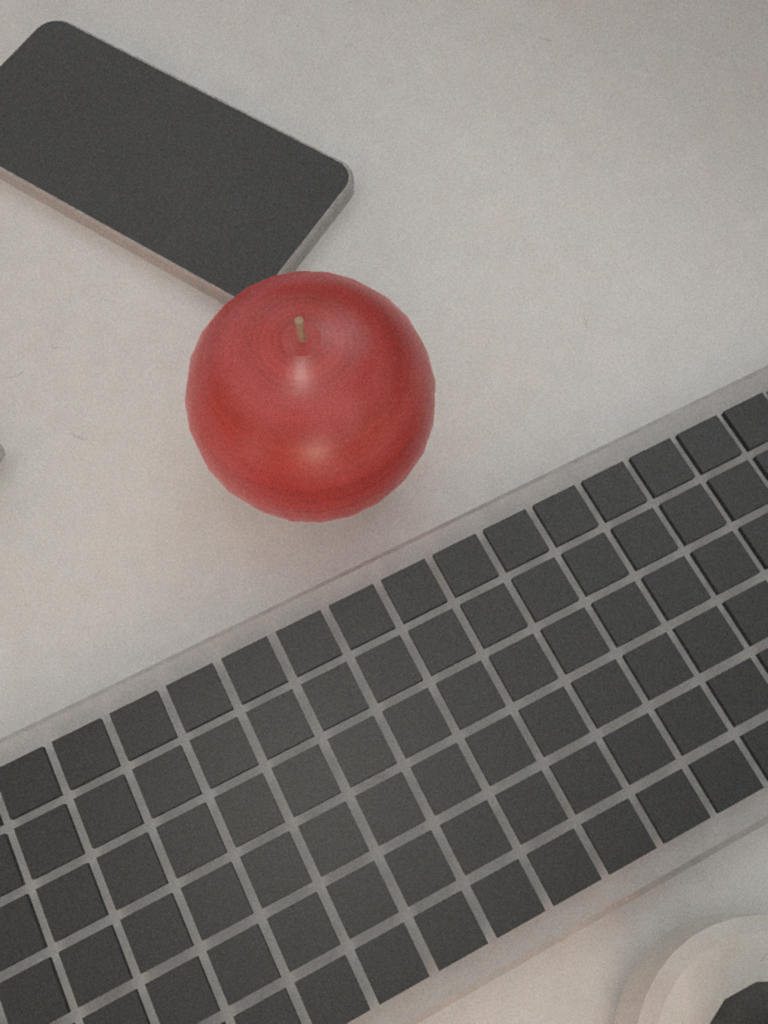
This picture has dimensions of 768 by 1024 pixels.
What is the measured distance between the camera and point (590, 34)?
42.9 centimetres

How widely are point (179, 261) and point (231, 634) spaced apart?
0.490 feet

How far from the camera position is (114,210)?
389 mm

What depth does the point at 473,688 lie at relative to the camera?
12.33 inches

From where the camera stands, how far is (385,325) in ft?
0.99

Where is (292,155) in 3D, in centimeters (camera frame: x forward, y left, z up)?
(39.8, 3.6, 14.2)

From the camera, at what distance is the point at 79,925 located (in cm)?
29.0

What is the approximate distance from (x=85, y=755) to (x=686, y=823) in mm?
183

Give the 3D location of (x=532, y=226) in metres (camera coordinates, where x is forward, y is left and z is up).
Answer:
(0.395, -0.059, 0.113)

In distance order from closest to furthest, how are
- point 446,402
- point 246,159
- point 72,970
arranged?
point 72,970, point 446,402, point 246,159

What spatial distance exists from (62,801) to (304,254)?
21.5cm

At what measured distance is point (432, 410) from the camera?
0.32 m

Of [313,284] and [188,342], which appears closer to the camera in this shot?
[313,284]

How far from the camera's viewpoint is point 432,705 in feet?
1.02

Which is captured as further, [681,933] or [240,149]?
[240,149]

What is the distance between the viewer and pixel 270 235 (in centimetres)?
38.4

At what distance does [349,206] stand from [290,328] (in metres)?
0.13
